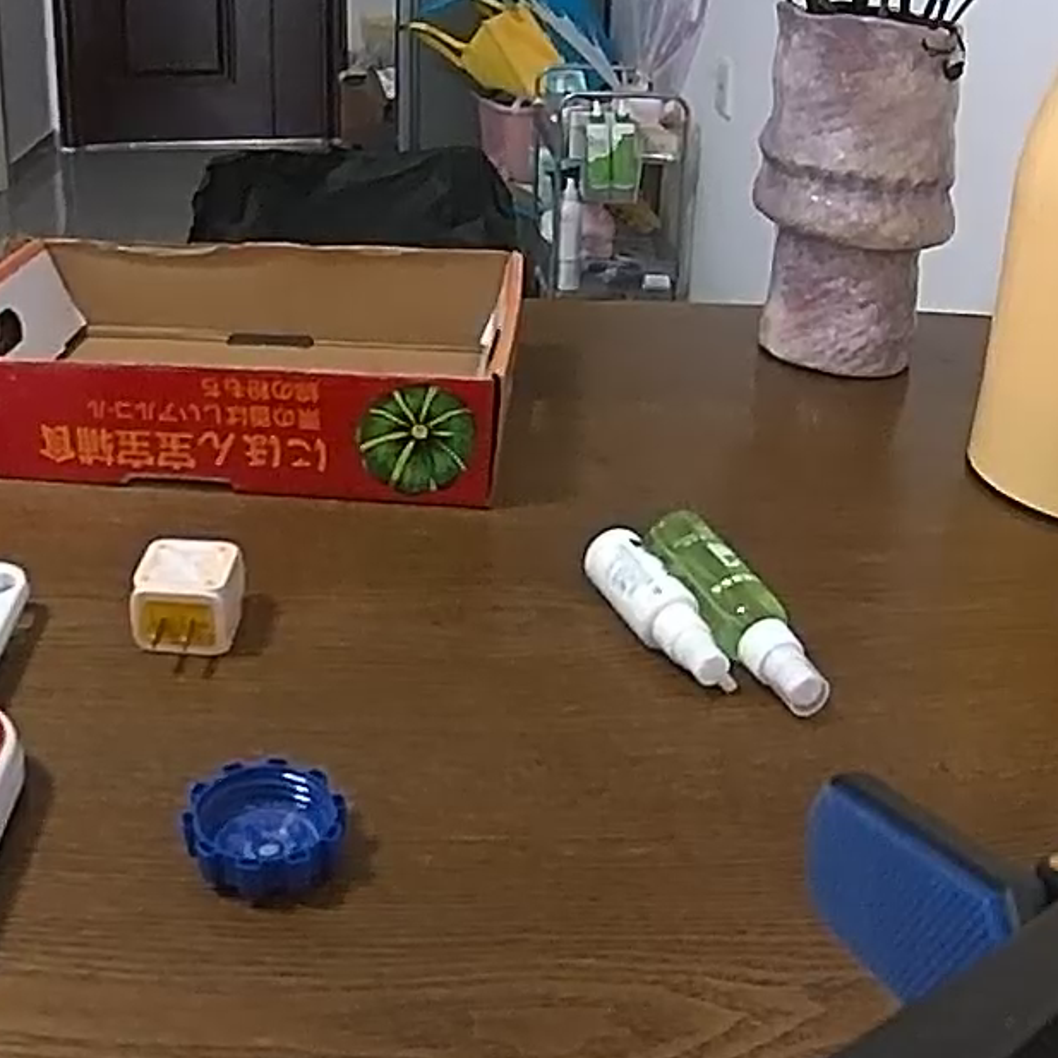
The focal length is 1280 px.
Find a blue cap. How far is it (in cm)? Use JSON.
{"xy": [264, 832], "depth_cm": 43.2}
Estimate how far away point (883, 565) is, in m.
0.60
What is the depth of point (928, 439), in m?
0.74
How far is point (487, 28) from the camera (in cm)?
290.9
